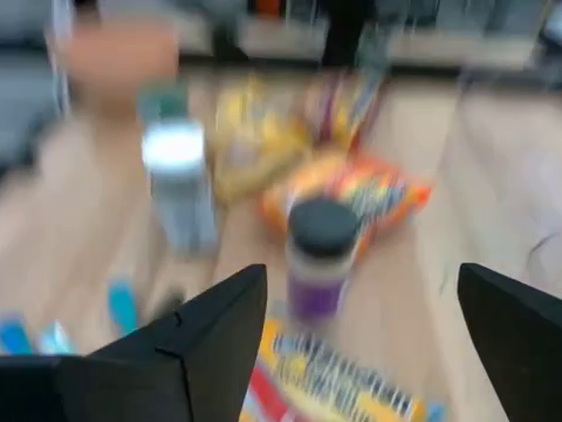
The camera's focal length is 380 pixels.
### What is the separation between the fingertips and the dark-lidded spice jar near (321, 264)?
That's about 12.2 centimetres.

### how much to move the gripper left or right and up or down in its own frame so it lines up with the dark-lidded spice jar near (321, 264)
Move the gripper 1.3 centimetres to the left and 5.5 centimetres down.

